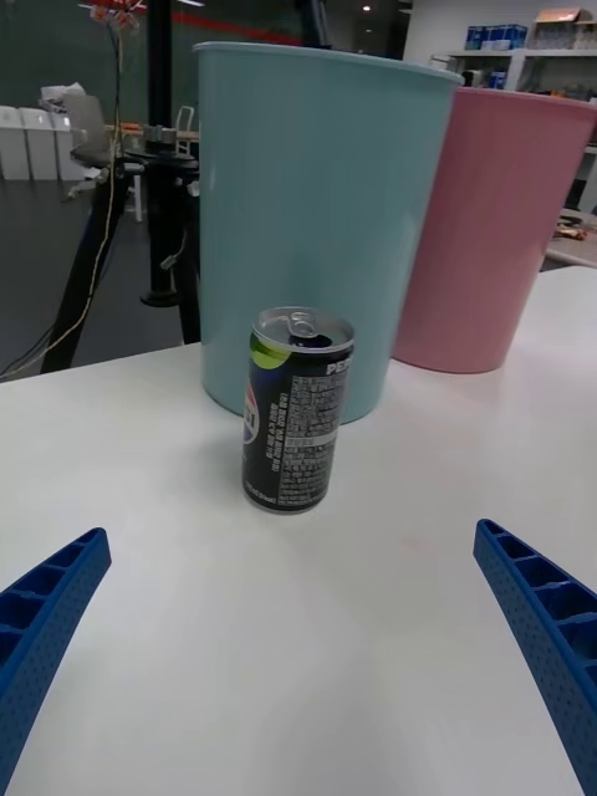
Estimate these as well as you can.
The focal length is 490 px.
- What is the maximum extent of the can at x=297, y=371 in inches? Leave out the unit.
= 4.4
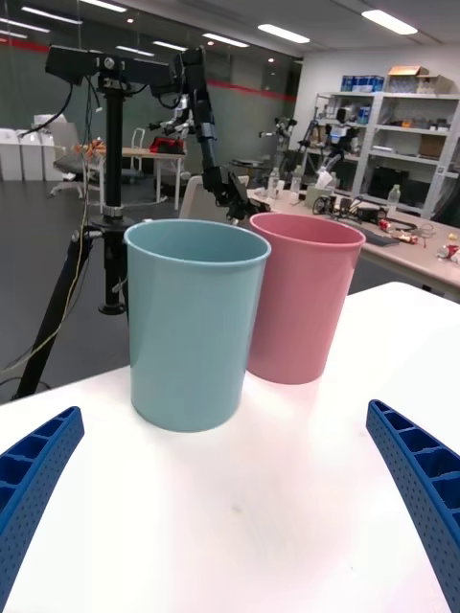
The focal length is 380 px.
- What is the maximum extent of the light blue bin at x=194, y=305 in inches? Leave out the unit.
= 10.5
